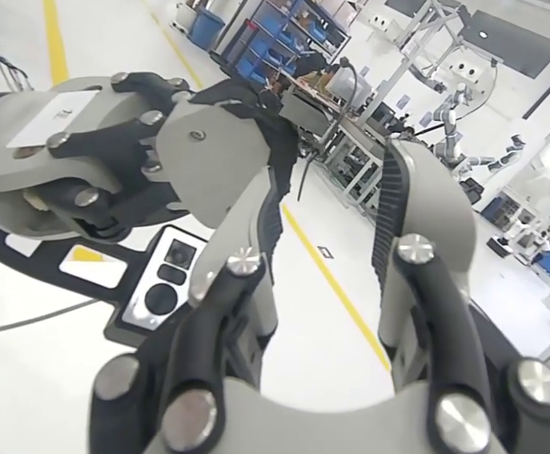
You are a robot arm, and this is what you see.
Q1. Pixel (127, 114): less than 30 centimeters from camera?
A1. yes

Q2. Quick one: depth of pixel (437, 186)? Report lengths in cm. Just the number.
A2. 9.4

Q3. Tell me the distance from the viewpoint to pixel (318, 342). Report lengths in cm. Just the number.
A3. 194.1

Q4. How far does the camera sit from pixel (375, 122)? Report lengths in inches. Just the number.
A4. 170.2

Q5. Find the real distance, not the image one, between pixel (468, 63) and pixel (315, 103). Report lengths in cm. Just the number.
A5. 190.9

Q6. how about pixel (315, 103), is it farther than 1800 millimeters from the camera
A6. yes

